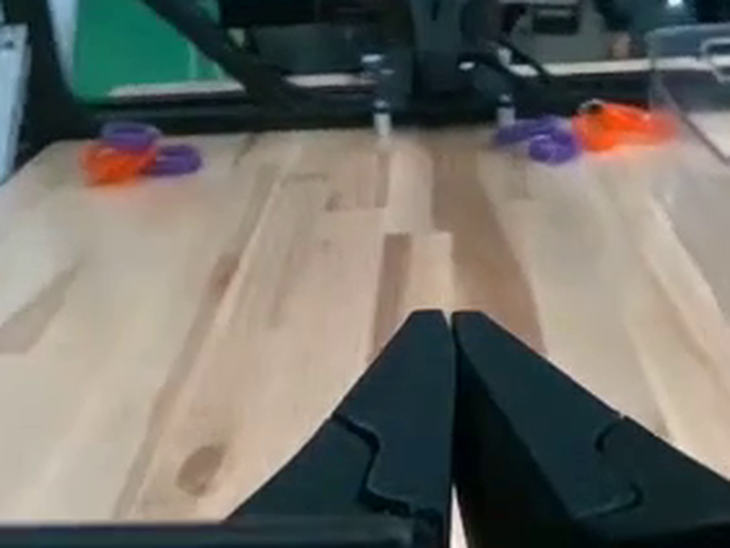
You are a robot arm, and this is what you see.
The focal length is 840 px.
How far from the camera would you say pixel (518,107) is in m? Number only.
0.740
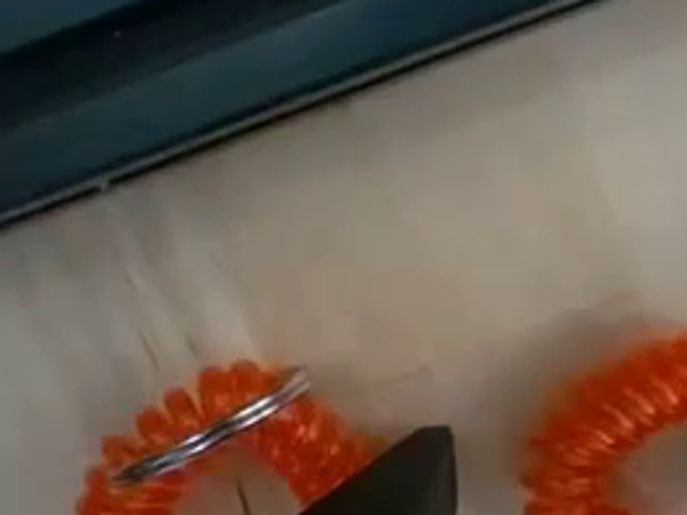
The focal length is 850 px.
How far from the camera would you say pixel (381,172) is in m? Number only.
0.107
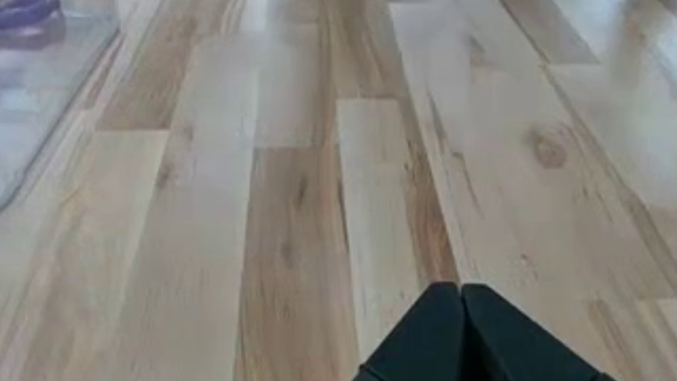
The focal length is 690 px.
How far from the camera would you say pixel (635,242) is in m? Number only.
0.294
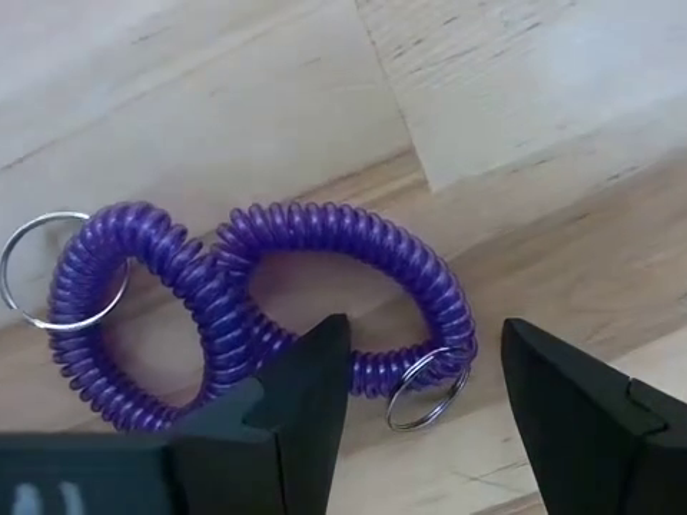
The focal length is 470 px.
How far from the camera would you say pixel (424,209) is in m? Number only.
0.099
